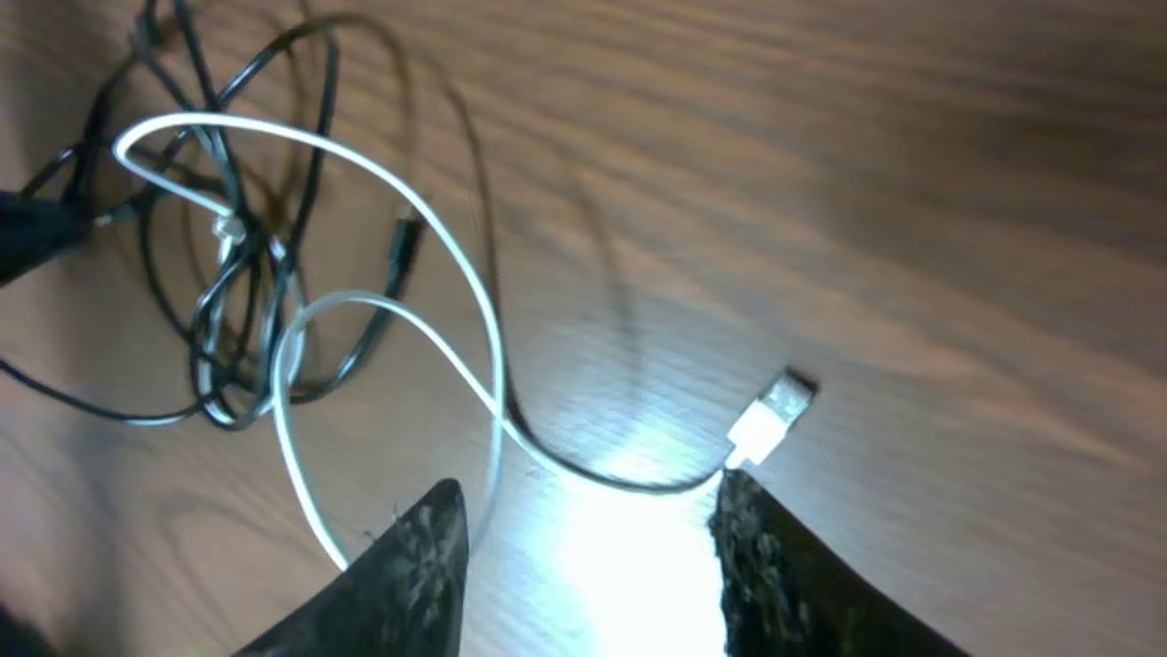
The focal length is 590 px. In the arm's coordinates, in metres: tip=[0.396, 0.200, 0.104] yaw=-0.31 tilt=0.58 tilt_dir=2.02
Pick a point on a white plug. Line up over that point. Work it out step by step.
White plug: pixel (759, 429)
Going straight down, the gripper lands at: (716, 425)
Gap right in the image ≈ 0.014 m
Gap up in the image ≈ 0.000 m
Image right, in the arm's axes = (cos(yaw), sin(yaw)) = (cos(-0.31), sin(-0.31)) = (0.952, -0.305)
Image up, in the arm's axes = (-sin(yaw), cos(yaw)) = (0.305, 0.952)
Move = gap right × image right + gap up × image up = 0.014 × (0.952, -0.305) + 0.000 × (0.305, 0.952) = (0.013, -0.004) m
New position = tip + move = (0.396, 0.200) + (0.013, -0.004) = (0.409, 0.196) m
Length of the move = √(0.013² + (-0.004)²) = 0.014 m
Lined up before the move (within 0.02 m)? 0.014 < 0.02, so yes
